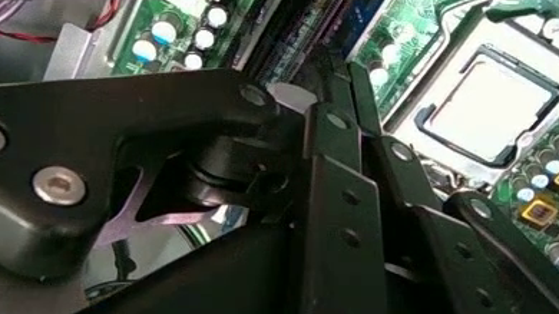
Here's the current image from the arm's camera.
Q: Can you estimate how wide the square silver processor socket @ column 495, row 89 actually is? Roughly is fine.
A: About 5 centimetres
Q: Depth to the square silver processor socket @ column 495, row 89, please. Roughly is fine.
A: About 19 centimetres
